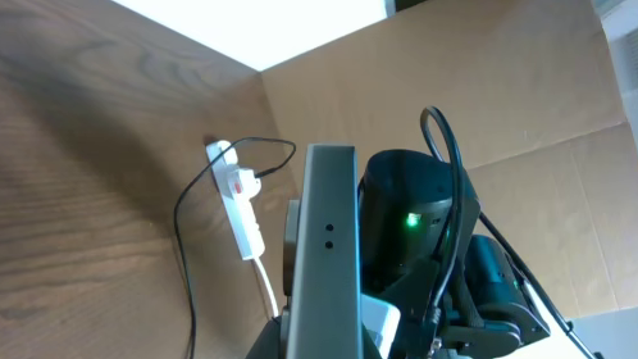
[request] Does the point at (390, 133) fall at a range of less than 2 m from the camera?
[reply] Yes.
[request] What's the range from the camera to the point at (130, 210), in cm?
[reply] Depth: 46.9 cm.
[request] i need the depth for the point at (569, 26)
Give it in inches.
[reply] I'd estimate 36.2 in.
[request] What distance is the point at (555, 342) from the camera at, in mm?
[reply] Estimated at 303 mm.
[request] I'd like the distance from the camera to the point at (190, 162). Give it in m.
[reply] Close to 0.633 m.
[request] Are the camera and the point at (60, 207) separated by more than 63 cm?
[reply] No.
